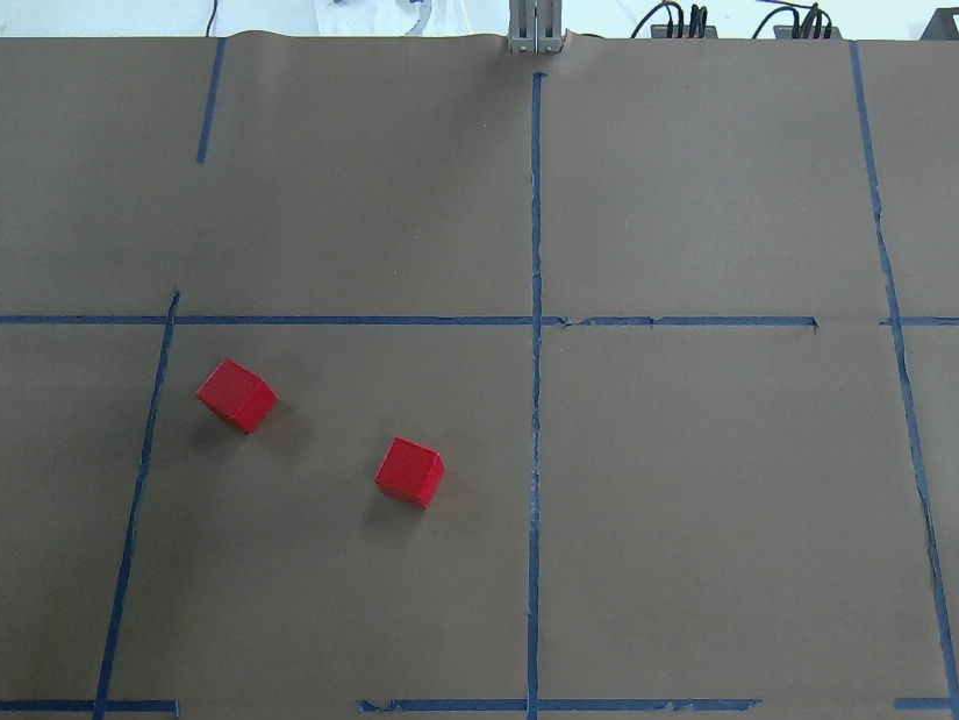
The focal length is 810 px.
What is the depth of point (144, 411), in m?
0.856
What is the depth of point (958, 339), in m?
0.893
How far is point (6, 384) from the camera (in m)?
0.861
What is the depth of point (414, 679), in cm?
76.3
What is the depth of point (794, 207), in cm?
94.6
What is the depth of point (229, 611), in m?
0.788
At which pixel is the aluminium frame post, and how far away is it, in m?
(535, 27), 0.994 m
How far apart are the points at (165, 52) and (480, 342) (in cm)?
57.3
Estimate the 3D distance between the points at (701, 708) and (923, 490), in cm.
32.0
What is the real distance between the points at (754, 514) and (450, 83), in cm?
64.5
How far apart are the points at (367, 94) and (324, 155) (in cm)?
10.3
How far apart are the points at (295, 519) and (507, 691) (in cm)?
27.2
